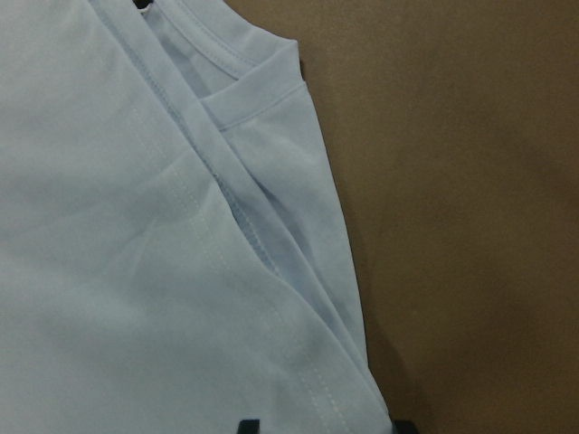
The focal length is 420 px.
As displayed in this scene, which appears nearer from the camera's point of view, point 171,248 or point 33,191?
point 171,248

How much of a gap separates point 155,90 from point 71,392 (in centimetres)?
14.8

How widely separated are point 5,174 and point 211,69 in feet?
0.412

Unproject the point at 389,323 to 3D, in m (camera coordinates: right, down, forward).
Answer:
(0.038, 0.042, 0.162)

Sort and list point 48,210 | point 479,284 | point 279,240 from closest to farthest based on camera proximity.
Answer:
point 479,284
point 279,240
point 48,210

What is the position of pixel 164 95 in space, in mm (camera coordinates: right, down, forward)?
(-61, -58, 201)

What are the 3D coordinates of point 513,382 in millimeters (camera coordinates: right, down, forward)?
(79, 59, 148)

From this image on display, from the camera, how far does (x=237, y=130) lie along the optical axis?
0.188 metres

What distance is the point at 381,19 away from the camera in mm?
178

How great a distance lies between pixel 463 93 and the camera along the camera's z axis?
165 mm

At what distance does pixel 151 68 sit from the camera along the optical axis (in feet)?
0.671

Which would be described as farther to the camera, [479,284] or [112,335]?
[112,335]

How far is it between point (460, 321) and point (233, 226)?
0.098 metres

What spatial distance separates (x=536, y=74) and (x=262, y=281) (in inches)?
5.28

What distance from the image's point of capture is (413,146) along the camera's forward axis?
0.551 feet

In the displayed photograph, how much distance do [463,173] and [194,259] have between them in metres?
0.118

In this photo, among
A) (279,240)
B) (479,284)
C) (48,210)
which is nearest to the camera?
(479,284)

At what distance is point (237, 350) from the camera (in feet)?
0.573

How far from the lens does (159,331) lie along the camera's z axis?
0.186 meters

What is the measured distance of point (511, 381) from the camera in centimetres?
14.8

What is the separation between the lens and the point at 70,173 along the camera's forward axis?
8.27 inches

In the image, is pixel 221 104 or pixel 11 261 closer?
pixel 221 104

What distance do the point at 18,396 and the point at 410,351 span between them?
186 mm
